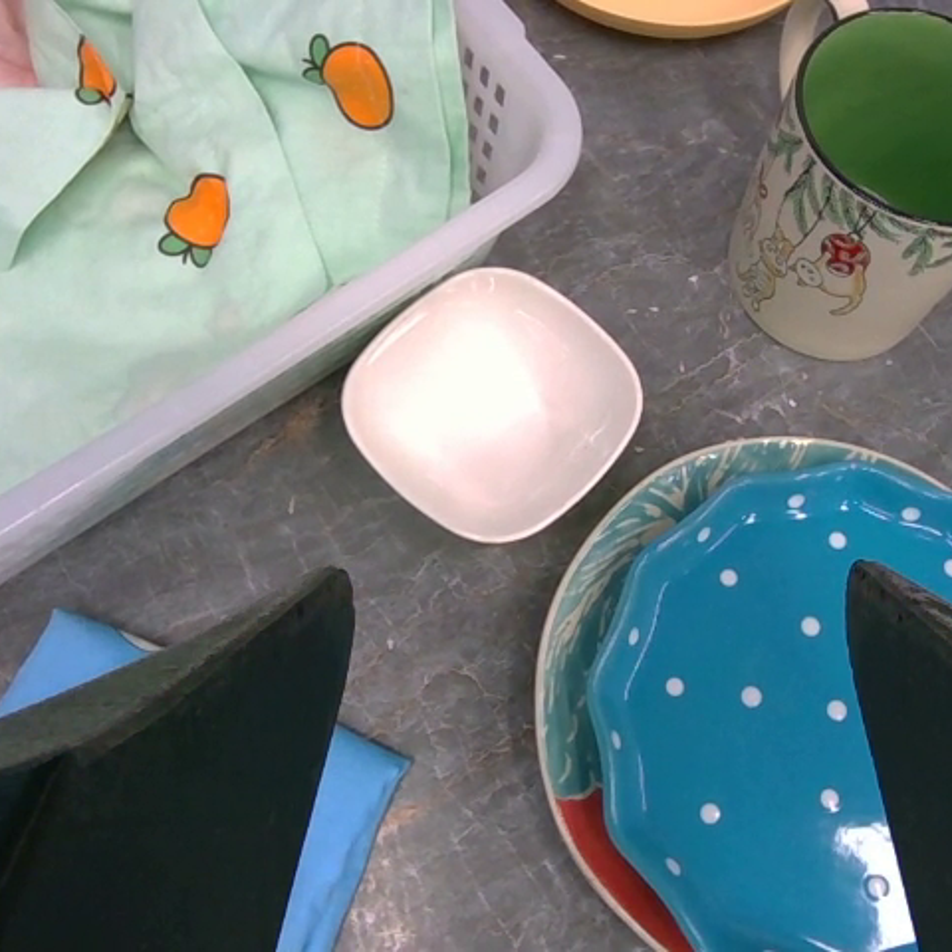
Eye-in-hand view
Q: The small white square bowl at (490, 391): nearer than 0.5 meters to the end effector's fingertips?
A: Yes.
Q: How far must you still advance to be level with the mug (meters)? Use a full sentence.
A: The forward offset of the mug from the gripper's fingertips along the approach axis is 0.273 meters.
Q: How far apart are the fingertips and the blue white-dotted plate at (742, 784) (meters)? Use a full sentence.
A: Measured from the fingertips, the blue white-dotted plate is 0.196 meters away.
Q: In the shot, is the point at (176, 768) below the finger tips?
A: Yes.
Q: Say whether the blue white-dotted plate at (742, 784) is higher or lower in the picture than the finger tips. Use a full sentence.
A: In the picture, the blue white-dotted plate at (742, 784) appears lower than the finger tips.
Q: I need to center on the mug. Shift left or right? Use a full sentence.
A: Compared with the jaws, the mug is off to the right.
